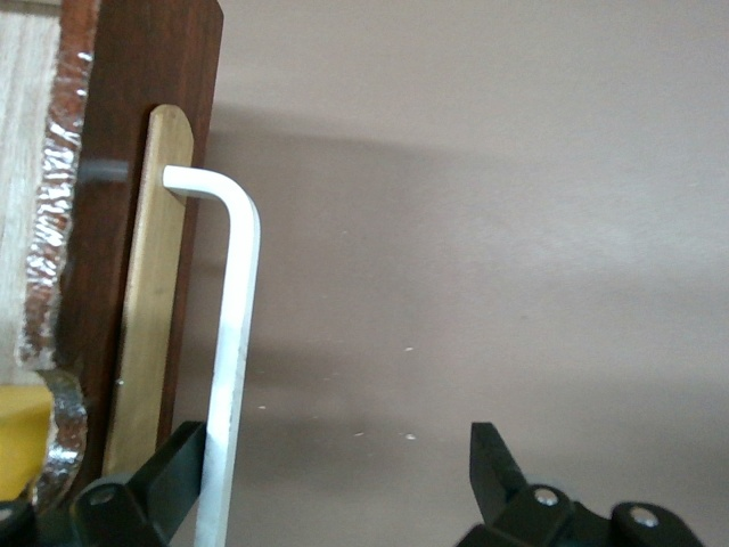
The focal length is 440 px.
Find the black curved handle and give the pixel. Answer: The camera can't see the black curved handle from here.
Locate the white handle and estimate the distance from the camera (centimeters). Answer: column 234, row 342, 14 cm
